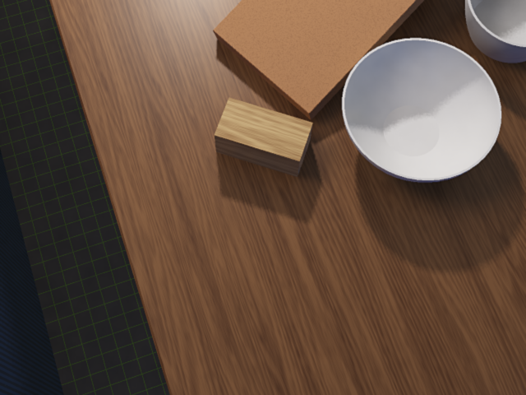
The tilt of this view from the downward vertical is 21 degrees.
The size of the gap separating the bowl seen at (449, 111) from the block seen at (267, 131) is 27 millimeters.
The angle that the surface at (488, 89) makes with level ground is 75 degrees.
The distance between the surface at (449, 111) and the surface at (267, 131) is 171 millimeters.
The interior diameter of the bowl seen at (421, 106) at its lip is 133 millimeters.
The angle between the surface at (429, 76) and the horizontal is 42 degrees.
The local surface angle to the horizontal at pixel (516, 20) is 0 degrees.
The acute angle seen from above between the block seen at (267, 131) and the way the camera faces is 73 degrees.
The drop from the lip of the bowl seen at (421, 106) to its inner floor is 47 millimeters.
